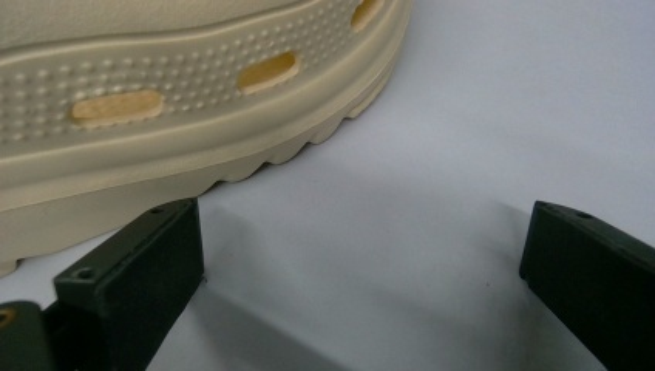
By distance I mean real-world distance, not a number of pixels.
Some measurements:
The segment joining the spot at pixel <298, 71> and the spot at pixel <627, 184> has a length of 11.5 cm.
The direct distance between the spot at pixel <552, 252> and the spot at pixel <196, 159> works out to 9.2 cm.
Looking through the camera, the spot at pixel <298, 71> is about 9.7 cm away.
Of the spot at pixel <230, 282> and the spot at pixel <552, 252>, the more distant from the viewpoint is the spot at pixel <230, 282>.
